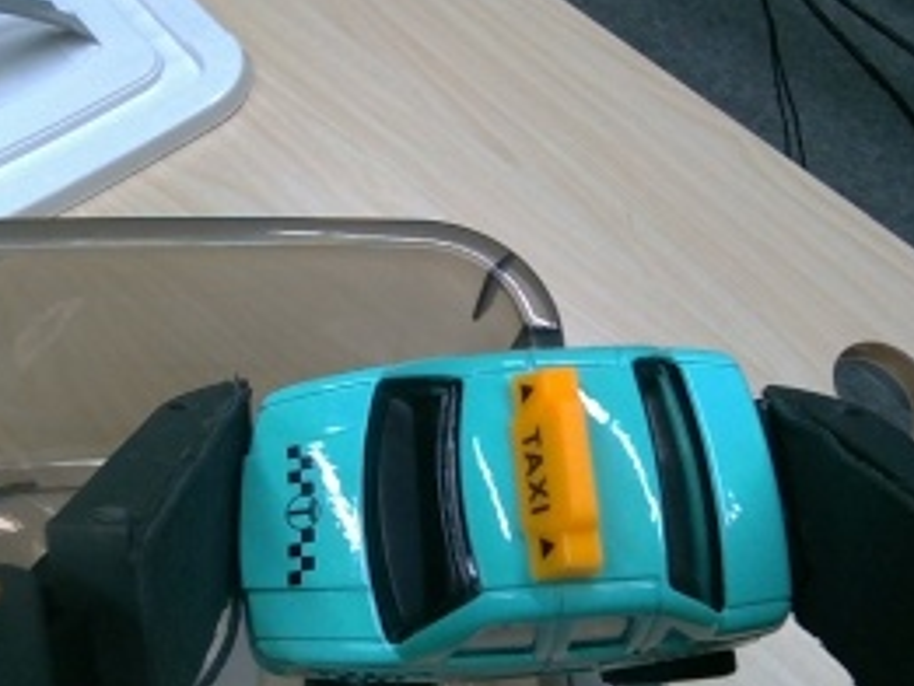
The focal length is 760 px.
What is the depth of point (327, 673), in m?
0.076
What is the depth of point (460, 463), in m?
0.073
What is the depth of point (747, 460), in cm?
7.6
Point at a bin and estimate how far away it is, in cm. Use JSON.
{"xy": [47, 337], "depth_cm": 23.7}
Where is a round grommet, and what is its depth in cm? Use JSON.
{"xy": [884, 383], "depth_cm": 36.0}
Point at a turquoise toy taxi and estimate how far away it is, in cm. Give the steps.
Position in the image: (516, 495)
Endpoints: (240, 529), (778, 498)
Apparent size = √((778 − 240)² + (529 − 498)²) = 539 px
True size ≈ 5.5 cm
Depth = focal length × true size / apparent size = 760 × 5.5 / 539 = 7.8 cm
